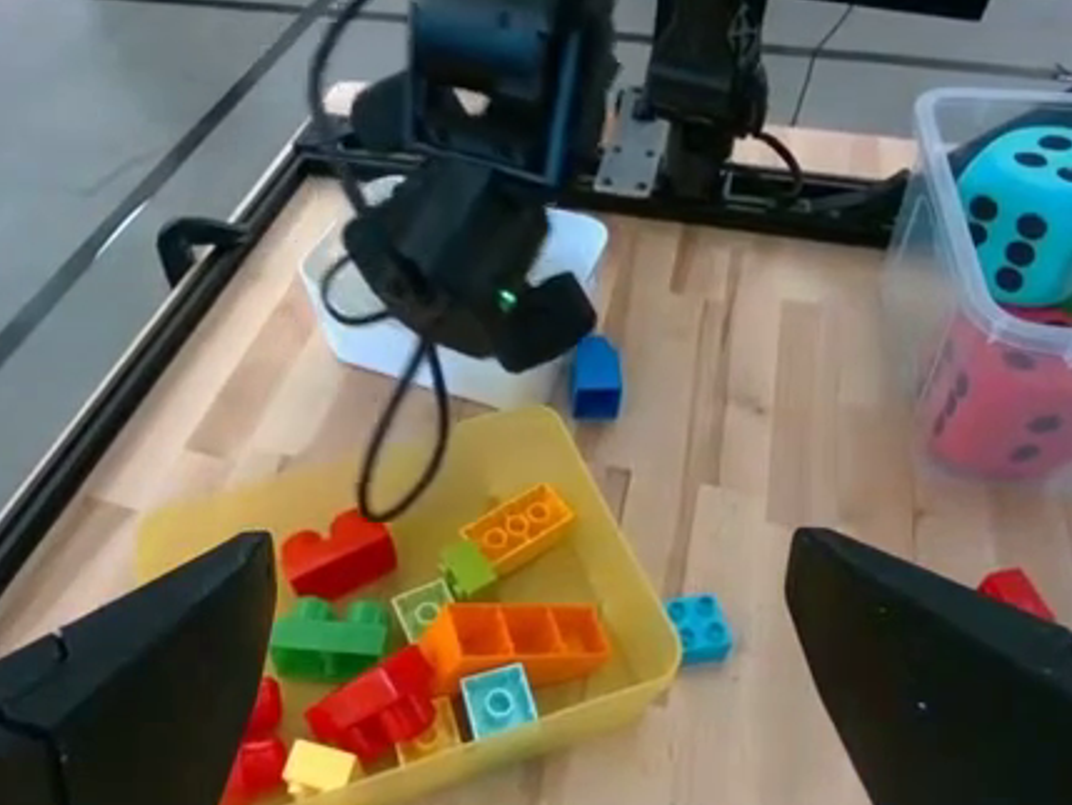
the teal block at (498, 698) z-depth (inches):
15.7
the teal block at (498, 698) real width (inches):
1.3
